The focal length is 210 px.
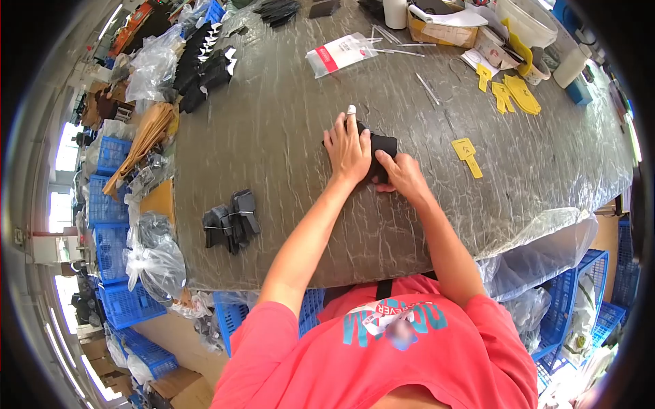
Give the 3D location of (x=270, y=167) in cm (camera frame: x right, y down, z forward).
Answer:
(-13.5, -11.1, 48.5)

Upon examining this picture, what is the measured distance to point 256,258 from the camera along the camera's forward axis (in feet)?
1.565

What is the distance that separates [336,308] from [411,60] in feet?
2.108

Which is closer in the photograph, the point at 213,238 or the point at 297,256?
the point at 297,256

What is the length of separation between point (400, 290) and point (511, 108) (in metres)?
0.530

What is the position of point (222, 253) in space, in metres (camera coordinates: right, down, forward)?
(-0.280, 0.106, 0.509)

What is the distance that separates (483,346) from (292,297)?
28.3 cm

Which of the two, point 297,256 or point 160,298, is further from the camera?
point 160,298

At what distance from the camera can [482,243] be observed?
0.341 meters

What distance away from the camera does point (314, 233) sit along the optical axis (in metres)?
0.338

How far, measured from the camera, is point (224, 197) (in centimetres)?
52.1

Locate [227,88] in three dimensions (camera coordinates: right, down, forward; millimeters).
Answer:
(-325, -413, 544)

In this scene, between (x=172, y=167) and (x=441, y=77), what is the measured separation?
886 millimetres

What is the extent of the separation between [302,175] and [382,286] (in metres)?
0.301

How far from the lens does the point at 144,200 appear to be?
0.666 meters

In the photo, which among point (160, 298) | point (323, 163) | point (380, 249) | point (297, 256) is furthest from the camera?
point (160, 298)

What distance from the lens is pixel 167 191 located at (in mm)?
600

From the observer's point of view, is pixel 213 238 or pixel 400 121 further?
pixel 213 238

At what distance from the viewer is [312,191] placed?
450 millimetres

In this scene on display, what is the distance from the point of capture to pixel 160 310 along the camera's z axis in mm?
1551

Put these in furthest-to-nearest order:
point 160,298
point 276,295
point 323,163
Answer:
point 160,298
point 323,163
point 276,295

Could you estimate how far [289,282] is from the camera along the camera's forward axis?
0.309 m

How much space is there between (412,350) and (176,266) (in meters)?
0.648
